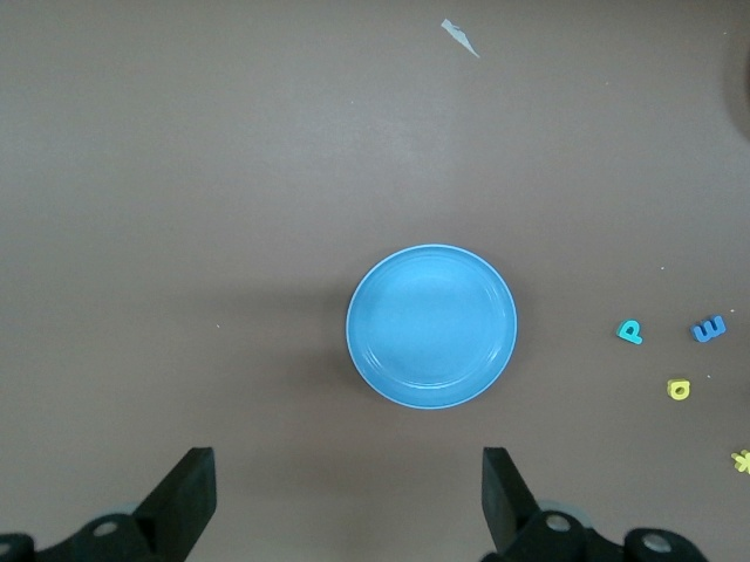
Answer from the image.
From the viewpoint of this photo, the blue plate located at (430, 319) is 21.2 inches away.
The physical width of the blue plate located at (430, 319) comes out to 7.7 inches.
